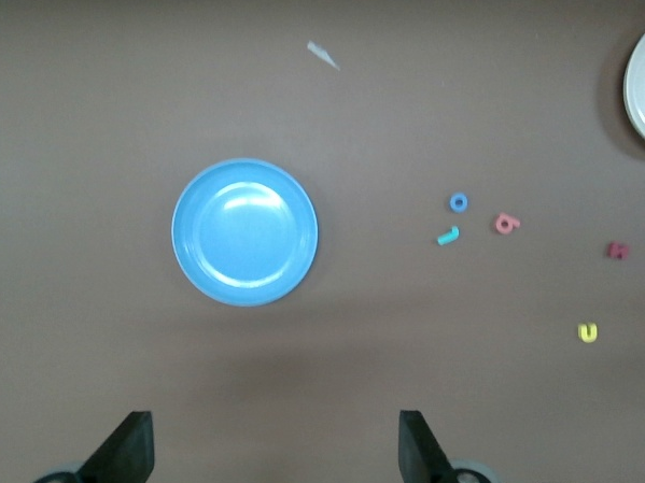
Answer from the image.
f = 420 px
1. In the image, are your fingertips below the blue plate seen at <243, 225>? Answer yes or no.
Yes.
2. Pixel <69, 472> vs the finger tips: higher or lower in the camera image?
In the camera image, pixel <69, 472> appears lower than the finger tips.
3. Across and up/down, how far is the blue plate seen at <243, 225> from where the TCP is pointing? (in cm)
You'd go 7.4 centimeters left and 7.6 centimeters up.
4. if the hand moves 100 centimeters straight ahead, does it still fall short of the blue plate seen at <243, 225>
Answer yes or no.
No
